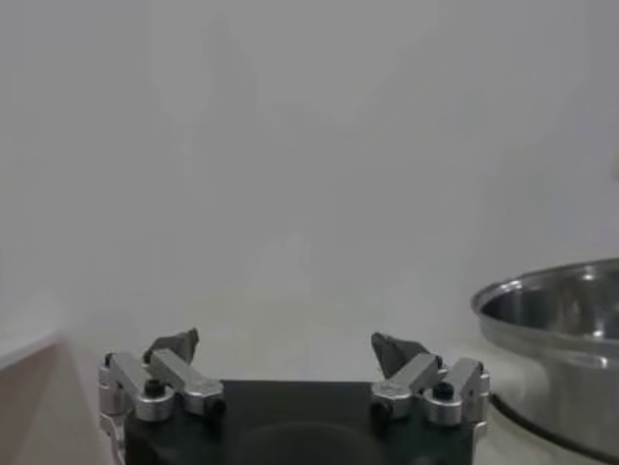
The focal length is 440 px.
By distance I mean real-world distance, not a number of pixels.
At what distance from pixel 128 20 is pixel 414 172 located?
20.53 inches

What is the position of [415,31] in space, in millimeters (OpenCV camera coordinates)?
(163, -310, 691)

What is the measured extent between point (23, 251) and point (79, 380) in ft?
0.784

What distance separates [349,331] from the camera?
2.330 ft

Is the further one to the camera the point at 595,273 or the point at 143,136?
the point at 143,136

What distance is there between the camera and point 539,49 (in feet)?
2.271

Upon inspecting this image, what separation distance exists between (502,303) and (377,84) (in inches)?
15.52

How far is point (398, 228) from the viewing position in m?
0.704

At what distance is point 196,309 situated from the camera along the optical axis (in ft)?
2.314

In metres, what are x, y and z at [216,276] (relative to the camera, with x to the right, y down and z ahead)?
(-0.153, 0.071, 0.704)

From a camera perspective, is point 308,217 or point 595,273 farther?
point 308,217

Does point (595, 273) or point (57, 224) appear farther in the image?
point (57, 224)

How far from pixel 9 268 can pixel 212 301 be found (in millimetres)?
355

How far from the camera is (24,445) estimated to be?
710 mm

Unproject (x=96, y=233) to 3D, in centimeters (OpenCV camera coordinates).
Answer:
(-35.5, 0.2, 69.8)

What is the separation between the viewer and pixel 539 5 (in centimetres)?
69.0

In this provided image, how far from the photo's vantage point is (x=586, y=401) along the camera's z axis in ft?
0.922

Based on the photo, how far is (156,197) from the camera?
2.287ft

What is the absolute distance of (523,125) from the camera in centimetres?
69.7

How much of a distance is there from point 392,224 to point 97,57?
21.61 inches

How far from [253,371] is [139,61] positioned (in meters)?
0.536
